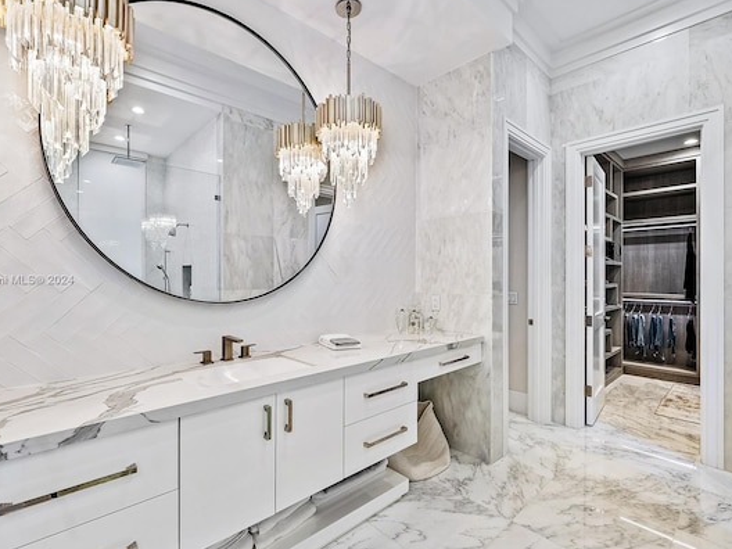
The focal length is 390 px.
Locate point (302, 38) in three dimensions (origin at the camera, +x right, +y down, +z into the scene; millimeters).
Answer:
(-382, -1394, 2289)

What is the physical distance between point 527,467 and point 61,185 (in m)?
2.98

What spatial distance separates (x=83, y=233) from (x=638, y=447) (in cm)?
374

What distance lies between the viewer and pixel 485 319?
2.64 m

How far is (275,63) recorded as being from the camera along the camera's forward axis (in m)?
2.12

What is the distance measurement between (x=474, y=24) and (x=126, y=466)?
2.74 m

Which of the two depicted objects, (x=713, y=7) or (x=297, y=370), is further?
(x=713, y=7)

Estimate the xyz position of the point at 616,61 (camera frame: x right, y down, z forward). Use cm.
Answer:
(186, -159, 307)

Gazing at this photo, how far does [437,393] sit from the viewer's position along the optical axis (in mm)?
2921

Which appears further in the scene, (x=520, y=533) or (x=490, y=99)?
(x=490, y=99)

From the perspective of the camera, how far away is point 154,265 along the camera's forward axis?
1642 millimetres

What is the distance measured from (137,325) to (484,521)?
1.94 m

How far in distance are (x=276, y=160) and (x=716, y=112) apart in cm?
279

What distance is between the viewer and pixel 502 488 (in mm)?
2331

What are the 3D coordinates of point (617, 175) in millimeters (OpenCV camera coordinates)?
(3069, -1215, 5025)

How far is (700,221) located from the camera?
270cm

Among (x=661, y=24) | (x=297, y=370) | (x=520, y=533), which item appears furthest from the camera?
(x=661, y=24)

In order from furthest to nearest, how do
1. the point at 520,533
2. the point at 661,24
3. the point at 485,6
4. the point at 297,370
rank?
the point at 661,24 > the point at 485,6 > the point at 520,533 > the point at 297,370

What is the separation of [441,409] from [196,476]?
2.00 metres

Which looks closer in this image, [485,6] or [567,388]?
[485,6]

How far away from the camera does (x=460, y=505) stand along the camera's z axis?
84.3 inches

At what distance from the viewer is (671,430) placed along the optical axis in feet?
10.9

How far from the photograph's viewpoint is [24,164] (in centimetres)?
135
